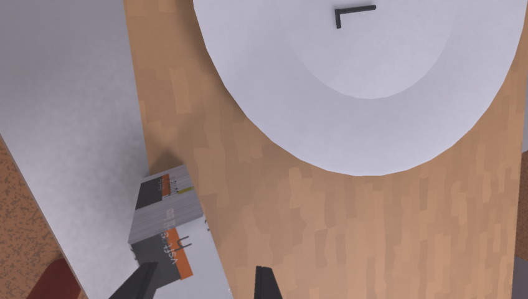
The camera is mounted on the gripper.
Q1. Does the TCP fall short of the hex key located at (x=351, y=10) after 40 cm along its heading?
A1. No

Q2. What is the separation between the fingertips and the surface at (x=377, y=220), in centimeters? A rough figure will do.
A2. 19

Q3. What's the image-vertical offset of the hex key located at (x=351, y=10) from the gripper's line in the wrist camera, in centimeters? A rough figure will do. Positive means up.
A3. 7

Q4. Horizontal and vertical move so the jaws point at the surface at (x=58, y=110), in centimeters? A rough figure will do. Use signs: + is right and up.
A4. (-10, 2)

